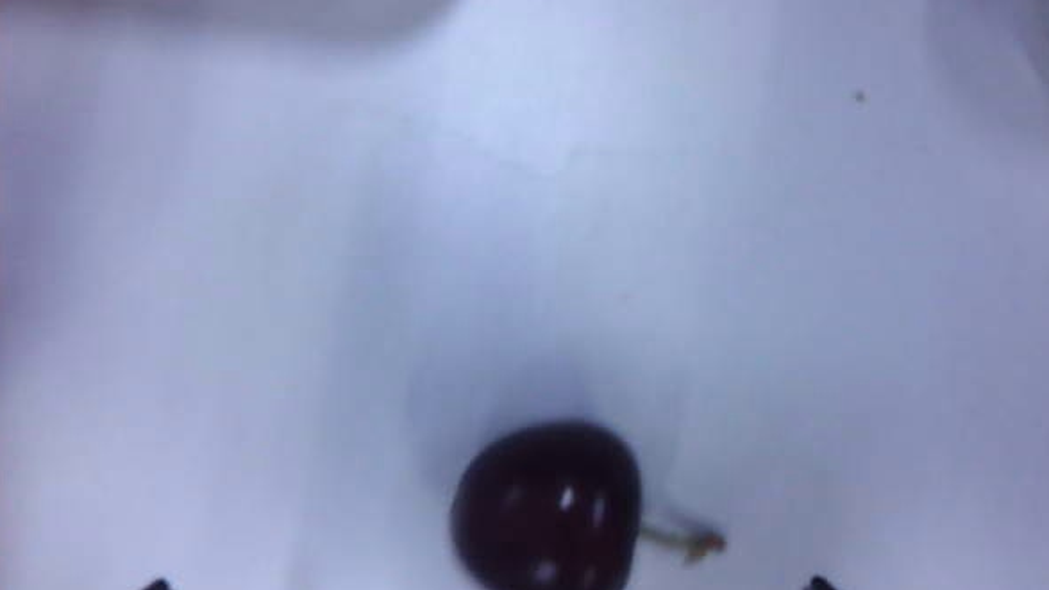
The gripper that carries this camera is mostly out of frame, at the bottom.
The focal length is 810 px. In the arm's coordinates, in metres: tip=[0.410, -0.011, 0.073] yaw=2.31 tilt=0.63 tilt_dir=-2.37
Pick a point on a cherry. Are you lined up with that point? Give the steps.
Cherry: at (545, 522)
Where the gripper would land if it went straight down: (507, 542)
Offset right in the picture ≈ 0.005 m
Offset up in the picture ≈ 0.002 m
Picture right, in the arm's axes = (cos(yaw), sin(yaw)) = (cos(2.31), sin(2.31)) = (-0.674, 0.739)
Picture up, in the arm's axes = (-sin(yaw), cos(yaw)) = (-0.739, -0.674)
Move = offset right · picture right + offset up · picture up = 0.005 · (-0.674, 0.739) + 0.002 · (-0.739, -0.674) = (-0.005, 0.002) m
Goal = tip + move = (0.410, -0.011) + (-0.005, 0.002) = (0.405, -0.009) m
Distance to move = √((-0.005)² + 0.002²) = 0.005 m
Lined up (within 0.02 m)? 0.005 < 0.02, so yes
